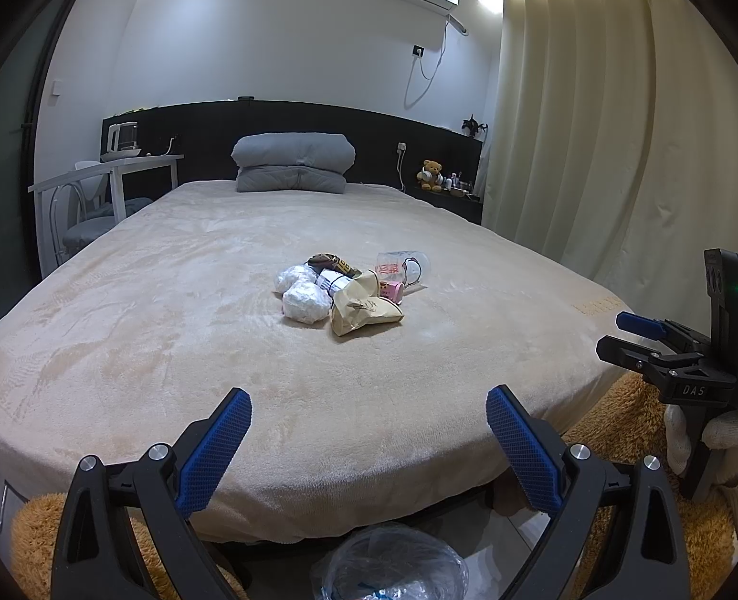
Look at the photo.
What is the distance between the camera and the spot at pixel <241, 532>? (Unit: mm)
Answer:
Approximately 202 mm
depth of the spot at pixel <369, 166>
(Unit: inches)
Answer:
Approximately 80.8 in
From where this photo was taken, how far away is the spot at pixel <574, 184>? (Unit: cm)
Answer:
Approximately 133.4 cm
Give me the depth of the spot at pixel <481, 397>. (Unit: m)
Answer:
Approximately 0.308 m
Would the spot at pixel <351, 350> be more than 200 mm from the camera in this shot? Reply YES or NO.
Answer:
YES
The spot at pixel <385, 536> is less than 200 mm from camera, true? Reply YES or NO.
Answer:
NO
